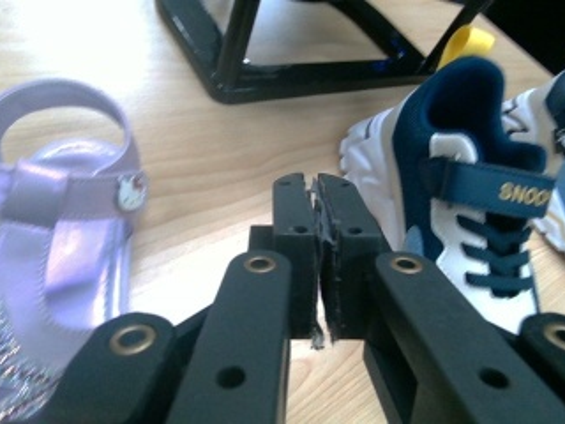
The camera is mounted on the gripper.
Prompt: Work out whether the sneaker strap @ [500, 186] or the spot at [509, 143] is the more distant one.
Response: It's the spot at [509, 143].

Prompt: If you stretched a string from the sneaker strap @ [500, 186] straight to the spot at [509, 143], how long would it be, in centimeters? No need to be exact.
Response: It's about 7 cm.

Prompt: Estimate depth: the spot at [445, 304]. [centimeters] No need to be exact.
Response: The spot at [445, 304] sits about 6 cm away.

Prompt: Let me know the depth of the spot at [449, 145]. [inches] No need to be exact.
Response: About 7 in from the camera.

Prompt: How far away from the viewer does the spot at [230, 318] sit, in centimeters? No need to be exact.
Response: The depth is 6 cm.

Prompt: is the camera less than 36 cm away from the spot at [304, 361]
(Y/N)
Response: Y.

